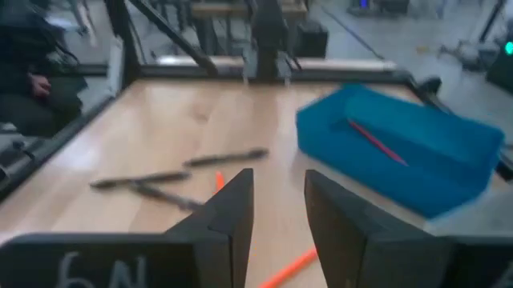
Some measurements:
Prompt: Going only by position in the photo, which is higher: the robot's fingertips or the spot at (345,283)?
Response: the robot's fingertips

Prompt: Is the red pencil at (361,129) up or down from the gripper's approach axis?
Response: down

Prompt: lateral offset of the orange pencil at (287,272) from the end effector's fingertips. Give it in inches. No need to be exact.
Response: 1 to the right

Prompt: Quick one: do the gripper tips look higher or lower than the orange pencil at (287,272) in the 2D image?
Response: higher

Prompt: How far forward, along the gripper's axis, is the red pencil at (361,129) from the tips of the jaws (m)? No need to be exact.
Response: 0.38

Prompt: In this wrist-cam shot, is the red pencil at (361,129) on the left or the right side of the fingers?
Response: right

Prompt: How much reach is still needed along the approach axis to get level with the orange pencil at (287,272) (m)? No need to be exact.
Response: 0.11

